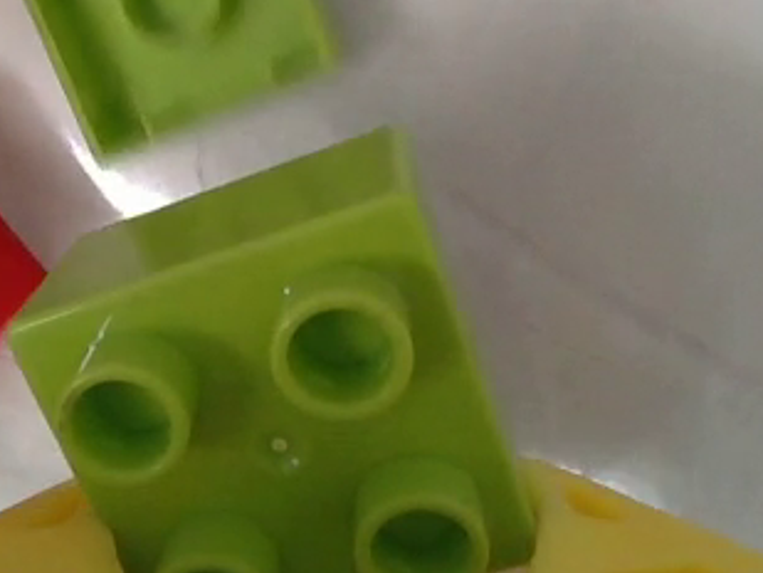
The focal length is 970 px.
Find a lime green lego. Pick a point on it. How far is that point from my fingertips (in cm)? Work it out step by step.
Where the fingertips would meet: pixel (322, 522), depth ≈ 9.3 cm
Lime green lego: pixel (250, 364), depth ≈ 7.2 cm
Ahead = object depth - fingertip depth = 7.2 - 9.3 = -2.1 cm
Right of the fingertips ≈ -0.6 cm
Down from the fingertips ≈ -2.0 cm
Straight-line distance = √(ahead² + right² + down²) = √((-2.1)² + (-0.6)² + (-2.0)²) = 3.0 cm
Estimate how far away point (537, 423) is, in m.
0.124
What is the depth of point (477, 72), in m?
0.119
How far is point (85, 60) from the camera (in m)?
0.117
